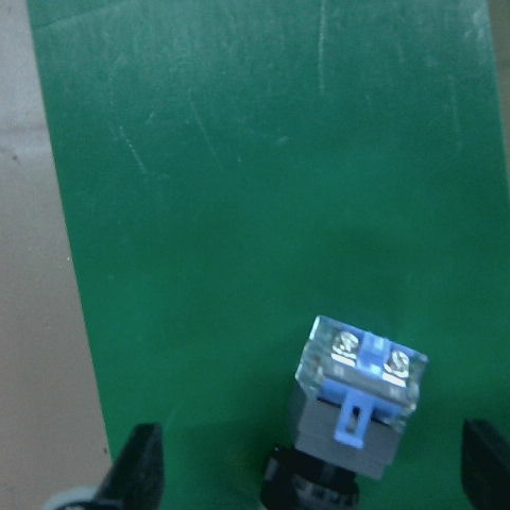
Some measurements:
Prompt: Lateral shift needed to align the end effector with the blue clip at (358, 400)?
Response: 0.013 m right.

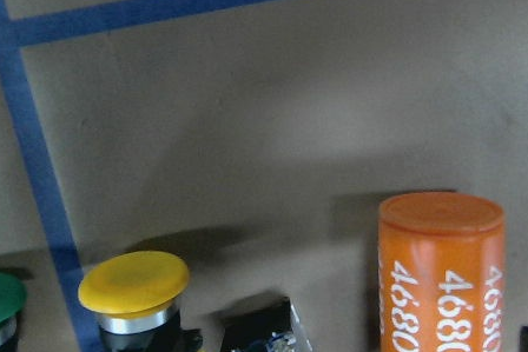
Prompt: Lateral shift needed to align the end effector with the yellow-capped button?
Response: 0.075 m left.

